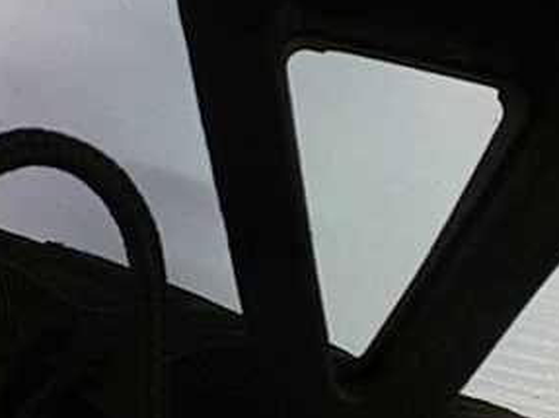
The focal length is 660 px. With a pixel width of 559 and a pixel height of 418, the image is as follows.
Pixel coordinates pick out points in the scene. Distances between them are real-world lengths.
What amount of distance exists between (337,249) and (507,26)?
0.547 feet

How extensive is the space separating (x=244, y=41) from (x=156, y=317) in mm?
77

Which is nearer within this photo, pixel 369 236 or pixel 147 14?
pixel 369 236

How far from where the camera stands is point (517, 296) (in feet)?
0.241

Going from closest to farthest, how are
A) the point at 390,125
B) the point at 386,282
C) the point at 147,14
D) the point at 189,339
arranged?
the point at 189,339, the point at 386,282, the point at 390,125, the point at 147,14

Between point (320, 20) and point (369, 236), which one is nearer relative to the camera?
point (320, 20)

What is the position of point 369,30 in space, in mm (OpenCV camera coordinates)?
(9, -19, 67)

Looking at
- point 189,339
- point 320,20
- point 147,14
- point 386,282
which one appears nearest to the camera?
point 320,20

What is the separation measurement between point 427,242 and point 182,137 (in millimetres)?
100

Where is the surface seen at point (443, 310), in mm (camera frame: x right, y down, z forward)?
(19, 12, 76)

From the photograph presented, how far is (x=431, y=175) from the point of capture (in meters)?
0.247

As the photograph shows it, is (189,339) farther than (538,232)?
Yes

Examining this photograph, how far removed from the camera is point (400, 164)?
25.0 cm

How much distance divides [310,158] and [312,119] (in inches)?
0.77

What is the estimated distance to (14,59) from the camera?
0.268m

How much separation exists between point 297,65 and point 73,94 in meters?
0.094

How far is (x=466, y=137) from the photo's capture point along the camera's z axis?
10.17 inches

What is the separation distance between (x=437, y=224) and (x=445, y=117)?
0.053m

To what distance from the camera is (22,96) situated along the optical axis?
0.257 m

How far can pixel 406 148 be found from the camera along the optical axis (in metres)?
0.254

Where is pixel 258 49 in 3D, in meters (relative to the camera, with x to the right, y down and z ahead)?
(-0.002, -0.015, 0.061)

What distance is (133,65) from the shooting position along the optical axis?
0.270 metres

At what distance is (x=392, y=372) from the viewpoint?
0.259 ft
